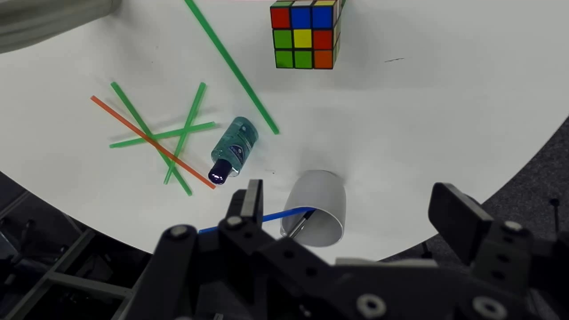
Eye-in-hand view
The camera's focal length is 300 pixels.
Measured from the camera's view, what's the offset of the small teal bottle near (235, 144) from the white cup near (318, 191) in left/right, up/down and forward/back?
Left by 118 mm / up by 67 mm / back by 16 mm
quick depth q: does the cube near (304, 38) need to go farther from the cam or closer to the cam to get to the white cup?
Farther
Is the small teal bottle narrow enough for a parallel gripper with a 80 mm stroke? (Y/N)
Y
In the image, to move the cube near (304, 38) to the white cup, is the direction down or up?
Down
